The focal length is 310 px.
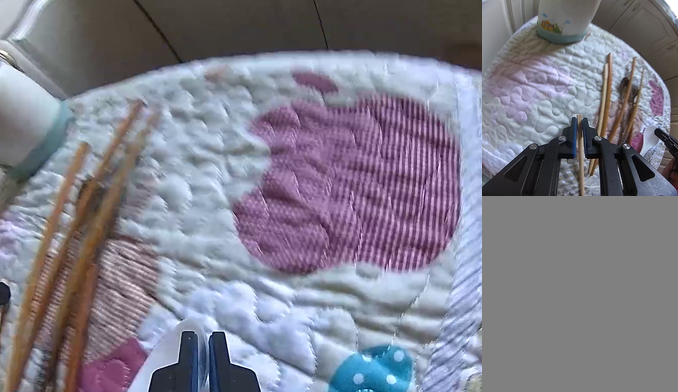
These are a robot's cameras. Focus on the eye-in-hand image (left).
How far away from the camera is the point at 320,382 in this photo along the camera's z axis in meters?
0.108

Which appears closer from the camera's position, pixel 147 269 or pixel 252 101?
pixel 147 269

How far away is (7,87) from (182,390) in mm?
314

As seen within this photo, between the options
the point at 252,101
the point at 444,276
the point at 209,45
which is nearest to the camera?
the point at 444,276

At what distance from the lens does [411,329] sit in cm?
10.8

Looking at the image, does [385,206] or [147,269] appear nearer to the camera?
[385,206]

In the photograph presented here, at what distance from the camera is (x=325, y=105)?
0.184m

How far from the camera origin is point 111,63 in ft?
2.321

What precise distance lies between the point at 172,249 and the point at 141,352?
59 millimetres

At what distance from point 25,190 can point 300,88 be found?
0.286 m

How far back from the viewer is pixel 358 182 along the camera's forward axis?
0.504 ft

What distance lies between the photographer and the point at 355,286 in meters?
0.126

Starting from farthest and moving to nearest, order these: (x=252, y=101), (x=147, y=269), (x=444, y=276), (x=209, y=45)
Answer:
1. (x=209, y=45)
2. (x=252, y=101)
3. (x=147, y=269)
4. (x=444, y=276)

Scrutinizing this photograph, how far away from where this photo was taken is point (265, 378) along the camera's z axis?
11.6cm

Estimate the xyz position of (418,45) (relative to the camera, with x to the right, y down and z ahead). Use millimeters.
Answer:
(441, -392, 621)

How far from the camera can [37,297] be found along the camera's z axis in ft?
0.620

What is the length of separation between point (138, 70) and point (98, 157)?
65.4cm

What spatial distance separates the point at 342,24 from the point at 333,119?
65.8 cm

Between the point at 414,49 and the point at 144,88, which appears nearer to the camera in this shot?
the point at 144,88

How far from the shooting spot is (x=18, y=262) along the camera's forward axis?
0.222m

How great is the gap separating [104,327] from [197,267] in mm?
67

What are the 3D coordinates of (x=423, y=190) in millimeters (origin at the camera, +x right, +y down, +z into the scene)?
(92, -8, 139)

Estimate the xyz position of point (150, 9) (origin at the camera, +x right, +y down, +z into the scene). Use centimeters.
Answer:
(-22.8, -55.6, 76.9)
